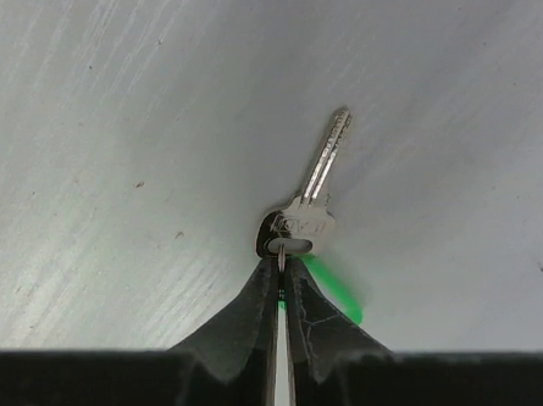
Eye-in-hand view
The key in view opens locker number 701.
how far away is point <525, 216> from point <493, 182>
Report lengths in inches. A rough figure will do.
1 inch
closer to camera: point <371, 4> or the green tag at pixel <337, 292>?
Point <371, 4>
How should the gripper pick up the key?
Grip its wide head firmly.
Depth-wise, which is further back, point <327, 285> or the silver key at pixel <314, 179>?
Point <327, 285>
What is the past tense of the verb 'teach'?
Taught
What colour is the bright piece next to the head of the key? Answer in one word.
Green
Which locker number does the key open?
Locker 701
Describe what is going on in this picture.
A metal key with a brightly coloured piece by its head lies on a plain, slightly marked surface. The two fingers of a gripper reach in from the bottom edge and meet near the head of the key.
